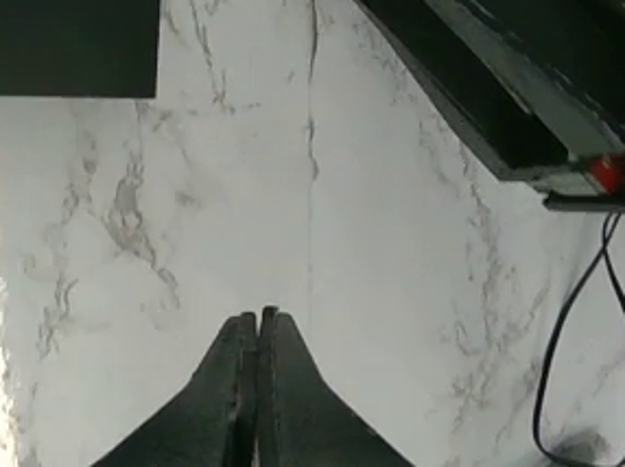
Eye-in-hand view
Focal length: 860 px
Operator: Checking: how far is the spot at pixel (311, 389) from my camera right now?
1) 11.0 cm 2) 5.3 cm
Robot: 1)
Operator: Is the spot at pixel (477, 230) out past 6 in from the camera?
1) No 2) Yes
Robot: 2)
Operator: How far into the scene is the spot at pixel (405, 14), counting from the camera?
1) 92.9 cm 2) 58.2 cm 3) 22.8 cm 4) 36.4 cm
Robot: 3)
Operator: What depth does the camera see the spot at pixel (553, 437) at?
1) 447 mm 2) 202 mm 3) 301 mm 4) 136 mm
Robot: 1)
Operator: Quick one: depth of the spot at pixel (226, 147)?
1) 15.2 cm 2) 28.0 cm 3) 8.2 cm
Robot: 2)
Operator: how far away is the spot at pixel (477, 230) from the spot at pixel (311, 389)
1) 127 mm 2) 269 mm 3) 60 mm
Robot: 2)
